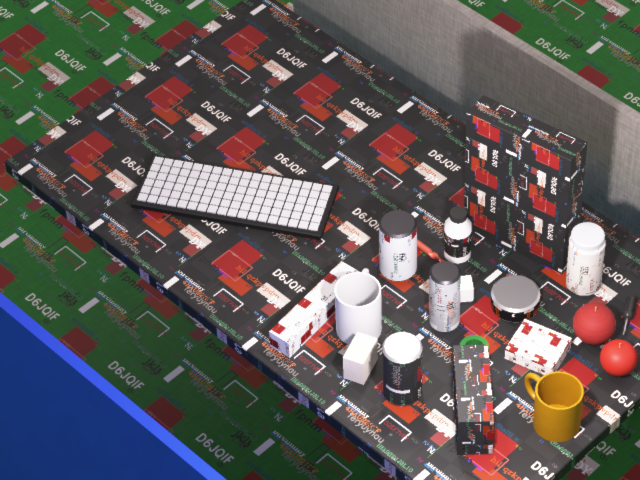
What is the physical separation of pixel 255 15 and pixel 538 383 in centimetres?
112.0

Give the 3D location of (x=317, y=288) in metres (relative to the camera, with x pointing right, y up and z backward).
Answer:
(-0.004, -0.084, -3.634)

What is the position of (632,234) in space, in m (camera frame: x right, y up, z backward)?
(0.559, 0.010, -3.748)

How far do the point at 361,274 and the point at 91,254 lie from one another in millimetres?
1156

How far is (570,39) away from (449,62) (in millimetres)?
1000

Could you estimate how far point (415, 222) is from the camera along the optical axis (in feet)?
11.883

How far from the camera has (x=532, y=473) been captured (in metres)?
3.410

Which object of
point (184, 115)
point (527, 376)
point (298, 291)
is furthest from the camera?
point (184, 115)

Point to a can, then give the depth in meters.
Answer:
(444, 296), 3.536 meters

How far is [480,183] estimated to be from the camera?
3662mm

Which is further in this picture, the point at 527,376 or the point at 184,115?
the point at 184,115

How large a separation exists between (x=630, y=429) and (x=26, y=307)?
130.2 centimetres

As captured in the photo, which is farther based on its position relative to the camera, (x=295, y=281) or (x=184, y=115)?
(x=184, y=115)

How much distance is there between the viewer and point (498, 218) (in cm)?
369.6

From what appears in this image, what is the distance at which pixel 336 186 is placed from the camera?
3831 mm

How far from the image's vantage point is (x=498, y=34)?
388.9cm

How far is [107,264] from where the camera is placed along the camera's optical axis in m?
4.557

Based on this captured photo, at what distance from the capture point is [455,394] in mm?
3438

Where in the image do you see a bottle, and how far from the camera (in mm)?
(457, 236), 3663 mm
